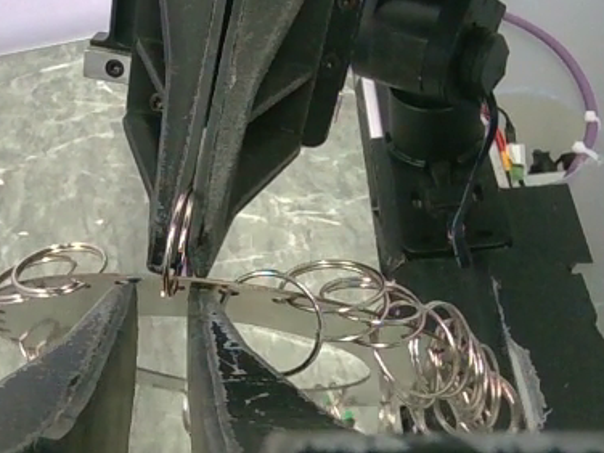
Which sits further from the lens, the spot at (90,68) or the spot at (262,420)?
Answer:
spot at (90,68)
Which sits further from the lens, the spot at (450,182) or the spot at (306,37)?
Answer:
spot at (450,182)
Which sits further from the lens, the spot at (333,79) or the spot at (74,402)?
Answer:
spot at (333,79)
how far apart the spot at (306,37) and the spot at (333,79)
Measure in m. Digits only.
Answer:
0.022
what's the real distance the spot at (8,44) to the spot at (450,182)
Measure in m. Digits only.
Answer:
0.545
